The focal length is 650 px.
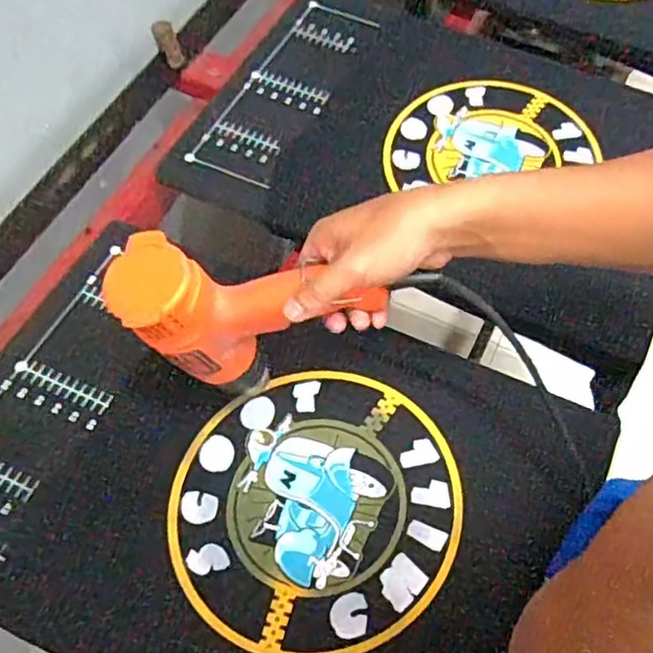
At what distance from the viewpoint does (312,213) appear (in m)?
0.812

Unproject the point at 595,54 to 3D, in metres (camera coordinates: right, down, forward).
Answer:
(0.414, -0.416, 0.987)

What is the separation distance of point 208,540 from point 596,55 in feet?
2.940

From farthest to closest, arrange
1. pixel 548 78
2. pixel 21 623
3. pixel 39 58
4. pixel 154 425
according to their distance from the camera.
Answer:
pixel 548 78 > pixel 39 58 > pixel 154 425 > pixel 21 623

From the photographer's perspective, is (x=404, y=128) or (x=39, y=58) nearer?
(x=404, y=128)

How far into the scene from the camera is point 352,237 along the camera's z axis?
0.423 m

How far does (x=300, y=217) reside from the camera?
2.664 feet

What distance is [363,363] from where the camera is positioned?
0.665 meters

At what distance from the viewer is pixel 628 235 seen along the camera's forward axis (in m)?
0.418

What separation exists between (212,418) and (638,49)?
83.6 centimetres

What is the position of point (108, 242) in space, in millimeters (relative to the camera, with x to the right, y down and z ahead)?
(-244, -93, 773)

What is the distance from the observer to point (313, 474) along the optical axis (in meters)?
0.607

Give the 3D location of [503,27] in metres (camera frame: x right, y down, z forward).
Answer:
(0.276, -0.461, 1.016)

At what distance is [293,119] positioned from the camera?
0.856 m

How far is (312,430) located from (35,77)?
658 mm

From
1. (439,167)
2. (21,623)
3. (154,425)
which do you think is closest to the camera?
(21,623)

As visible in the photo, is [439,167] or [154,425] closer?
[154,425]

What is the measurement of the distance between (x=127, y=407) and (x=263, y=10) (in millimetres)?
730

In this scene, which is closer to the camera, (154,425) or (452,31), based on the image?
(154,425)

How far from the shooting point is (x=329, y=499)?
596 millimetres

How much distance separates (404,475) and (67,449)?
1.059 feet

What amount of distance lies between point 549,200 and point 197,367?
0.959 feet

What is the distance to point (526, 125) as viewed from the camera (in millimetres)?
834
